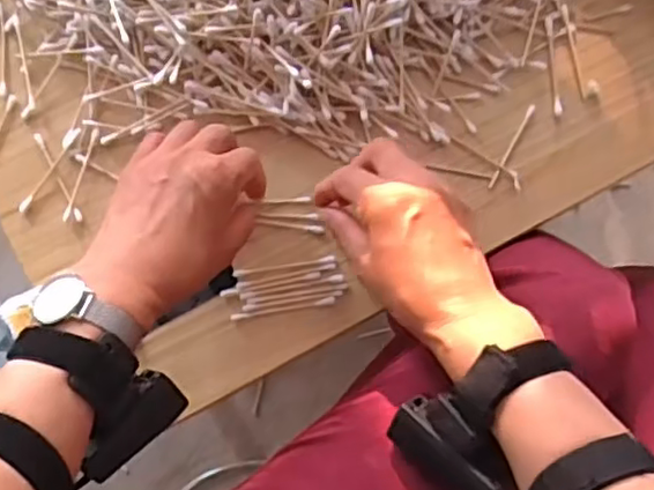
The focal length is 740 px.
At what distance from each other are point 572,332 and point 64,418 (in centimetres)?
31.4

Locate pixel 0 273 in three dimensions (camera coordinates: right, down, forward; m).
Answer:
(-0.263, 0.022, 0.579)

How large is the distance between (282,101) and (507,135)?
0.170 metres

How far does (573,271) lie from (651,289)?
0.294 ft

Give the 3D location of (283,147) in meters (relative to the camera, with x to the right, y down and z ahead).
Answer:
(-0.033, -0.072, 0.553)

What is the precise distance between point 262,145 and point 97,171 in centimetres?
12.3

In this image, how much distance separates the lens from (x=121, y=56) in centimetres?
53.6

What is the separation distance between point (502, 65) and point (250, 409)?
0.647m

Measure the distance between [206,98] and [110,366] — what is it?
230mm

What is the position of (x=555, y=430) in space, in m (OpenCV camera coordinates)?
(0.116, 0.095, 0.381)

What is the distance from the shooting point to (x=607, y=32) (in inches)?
22.78

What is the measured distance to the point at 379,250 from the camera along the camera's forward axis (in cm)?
44.2

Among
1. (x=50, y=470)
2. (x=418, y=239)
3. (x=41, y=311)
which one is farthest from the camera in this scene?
(x=418, y=239)

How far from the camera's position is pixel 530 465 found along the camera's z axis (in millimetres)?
387

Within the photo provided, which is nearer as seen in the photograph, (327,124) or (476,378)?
(476,378)

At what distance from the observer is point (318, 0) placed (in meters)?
0.523

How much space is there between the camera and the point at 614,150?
0.561 m

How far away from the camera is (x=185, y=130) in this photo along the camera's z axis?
482 mm

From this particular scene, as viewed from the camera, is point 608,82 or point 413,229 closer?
point 413,229

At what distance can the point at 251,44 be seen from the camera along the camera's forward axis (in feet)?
1.697

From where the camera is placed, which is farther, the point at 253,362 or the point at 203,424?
the point at 203,424

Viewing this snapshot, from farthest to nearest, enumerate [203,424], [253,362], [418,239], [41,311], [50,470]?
[203,424]
[253,362]
[418,239]
[41,311]
[50,470]

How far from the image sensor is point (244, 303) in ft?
1.708
